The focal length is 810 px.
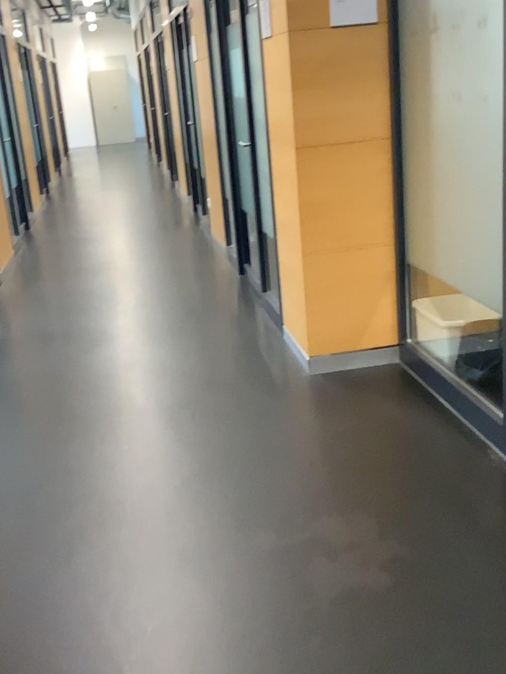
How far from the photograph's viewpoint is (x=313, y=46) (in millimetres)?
3482

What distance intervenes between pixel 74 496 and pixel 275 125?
182cm

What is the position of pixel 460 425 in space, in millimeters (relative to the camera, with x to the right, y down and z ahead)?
(824, 347, 3249)

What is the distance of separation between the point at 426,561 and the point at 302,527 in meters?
0.42

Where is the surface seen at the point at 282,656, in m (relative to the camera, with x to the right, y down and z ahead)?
(0.07, 0.80, 2.08)

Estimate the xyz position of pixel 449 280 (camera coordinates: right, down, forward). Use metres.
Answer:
(0.92, -0.26, 3.81)

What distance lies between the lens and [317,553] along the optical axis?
2496 millimetres

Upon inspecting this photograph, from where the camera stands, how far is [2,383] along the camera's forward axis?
4163mm

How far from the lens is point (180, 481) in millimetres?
3008

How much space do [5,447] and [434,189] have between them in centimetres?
221

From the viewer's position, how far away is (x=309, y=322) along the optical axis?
3.90 meters

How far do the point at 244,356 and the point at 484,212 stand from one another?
55.8 inches

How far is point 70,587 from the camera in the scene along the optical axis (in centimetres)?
242

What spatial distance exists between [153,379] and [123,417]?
0.46m

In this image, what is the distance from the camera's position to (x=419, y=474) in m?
2.91

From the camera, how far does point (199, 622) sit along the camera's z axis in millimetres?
2227

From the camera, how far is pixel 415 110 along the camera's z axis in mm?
3631

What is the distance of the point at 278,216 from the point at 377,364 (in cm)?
87
